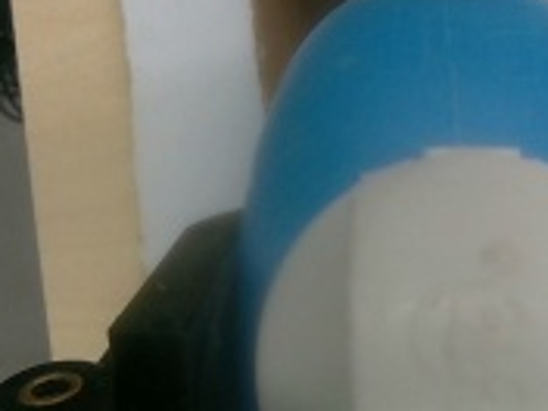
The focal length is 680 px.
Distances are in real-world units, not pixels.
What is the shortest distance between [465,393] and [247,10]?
42.4cm

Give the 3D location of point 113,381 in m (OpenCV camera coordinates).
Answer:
(-0.017, 0.019, 0.077)

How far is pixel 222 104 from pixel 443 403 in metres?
0.407

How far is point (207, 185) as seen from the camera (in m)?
0.448

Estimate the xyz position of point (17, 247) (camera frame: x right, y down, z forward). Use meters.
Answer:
(-0.447, 0.077, 1.272)

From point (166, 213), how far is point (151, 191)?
0.73 inches

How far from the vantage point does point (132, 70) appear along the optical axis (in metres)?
0.472

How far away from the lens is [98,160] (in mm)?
483

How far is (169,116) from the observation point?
18.13 inches

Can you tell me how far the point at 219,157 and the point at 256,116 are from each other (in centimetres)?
3.5

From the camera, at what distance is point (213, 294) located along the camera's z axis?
84 millimetres

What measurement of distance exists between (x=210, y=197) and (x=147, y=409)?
0.372 m

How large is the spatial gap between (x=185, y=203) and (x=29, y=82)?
5.99 inches

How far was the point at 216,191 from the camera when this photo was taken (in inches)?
17.53

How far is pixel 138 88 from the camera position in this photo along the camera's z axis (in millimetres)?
469

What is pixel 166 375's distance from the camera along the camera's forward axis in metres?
0.075

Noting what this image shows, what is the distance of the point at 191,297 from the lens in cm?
8.2

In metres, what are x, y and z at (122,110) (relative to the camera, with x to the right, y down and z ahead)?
(-0.099, -0.063, 0.480)
